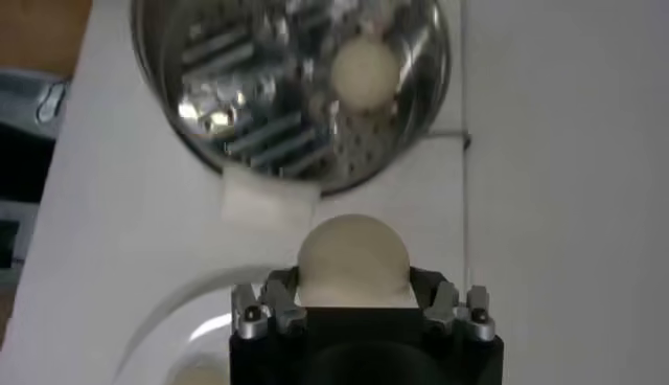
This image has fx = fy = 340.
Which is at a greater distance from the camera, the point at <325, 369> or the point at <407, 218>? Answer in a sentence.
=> It would be the point at <407, 218>.
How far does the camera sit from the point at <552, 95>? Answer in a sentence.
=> That's 59.9 cm.
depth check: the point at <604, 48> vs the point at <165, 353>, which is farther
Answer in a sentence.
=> That would be the point at <604, 48>.
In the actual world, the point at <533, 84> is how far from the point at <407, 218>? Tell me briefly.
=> Straight line: 32.2 cm.
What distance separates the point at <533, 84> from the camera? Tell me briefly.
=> About 58.5 cm from the camera.
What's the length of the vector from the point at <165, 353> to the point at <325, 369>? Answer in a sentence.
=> They're about 38.2 cm apart.
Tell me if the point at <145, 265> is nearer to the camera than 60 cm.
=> Yes.
